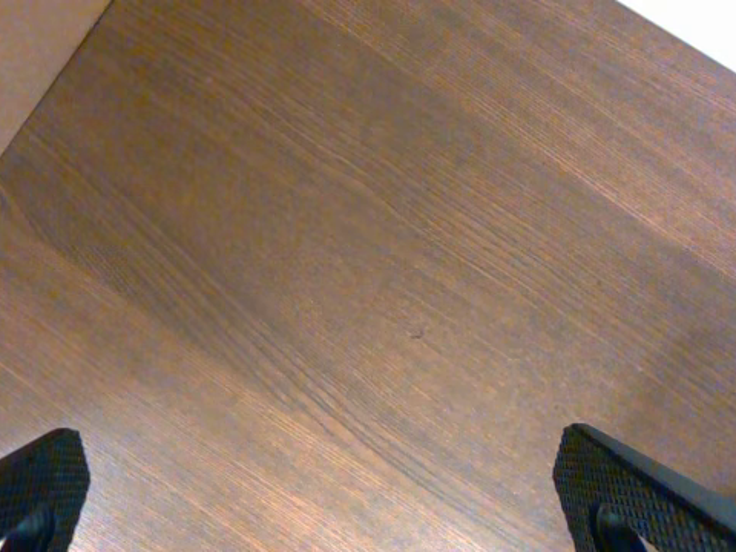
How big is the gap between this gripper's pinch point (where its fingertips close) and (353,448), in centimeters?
30.1

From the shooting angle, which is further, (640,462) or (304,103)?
(304,103)

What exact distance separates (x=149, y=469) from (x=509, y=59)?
43.4 centimetres

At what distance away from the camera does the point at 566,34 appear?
1.380ft

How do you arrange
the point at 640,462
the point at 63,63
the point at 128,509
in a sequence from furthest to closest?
1. the point at 63,63
2. the point at 128,509
3. the point at 640,462

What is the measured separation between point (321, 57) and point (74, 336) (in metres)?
0.30

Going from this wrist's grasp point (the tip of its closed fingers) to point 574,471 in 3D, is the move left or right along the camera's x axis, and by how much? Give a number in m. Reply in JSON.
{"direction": "right", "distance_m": 0.046}

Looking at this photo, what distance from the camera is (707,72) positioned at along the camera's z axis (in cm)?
42.6

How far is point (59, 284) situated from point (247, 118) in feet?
0.66

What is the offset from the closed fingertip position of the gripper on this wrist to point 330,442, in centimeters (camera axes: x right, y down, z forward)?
(-2.0, 9.3, 28.4)

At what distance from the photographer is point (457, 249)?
39.8cm

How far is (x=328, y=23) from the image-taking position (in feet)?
1.34

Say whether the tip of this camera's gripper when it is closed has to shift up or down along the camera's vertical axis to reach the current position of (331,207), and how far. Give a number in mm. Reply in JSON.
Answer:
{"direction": "up", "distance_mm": 88}

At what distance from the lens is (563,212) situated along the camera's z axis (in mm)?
407

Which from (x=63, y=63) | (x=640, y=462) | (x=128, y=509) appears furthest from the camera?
(x=63, y=63)

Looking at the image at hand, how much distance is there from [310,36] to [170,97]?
0.12 meters

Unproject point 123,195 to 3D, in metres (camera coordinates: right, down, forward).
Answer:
(-0.196, -0.065, 0.383)

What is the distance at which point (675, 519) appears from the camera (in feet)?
0.22

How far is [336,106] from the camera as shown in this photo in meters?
0.40

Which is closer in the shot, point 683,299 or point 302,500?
point 302,500

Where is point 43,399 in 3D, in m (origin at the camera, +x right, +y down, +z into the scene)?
(-0.252, 0.096, 0.365)

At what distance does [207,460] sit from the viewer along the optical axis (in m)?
0.37

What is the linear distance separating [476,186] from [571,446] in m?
0.33

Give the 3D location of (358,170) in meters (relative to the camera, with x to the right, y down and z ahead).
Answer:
(-0.009, -0.084, 0.398)

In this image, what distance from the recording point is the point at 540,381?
39.4 cm

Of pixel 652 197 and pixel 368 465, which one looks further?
pixel 652 197

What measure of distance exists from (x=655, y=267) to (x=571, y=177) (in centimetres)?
9.6
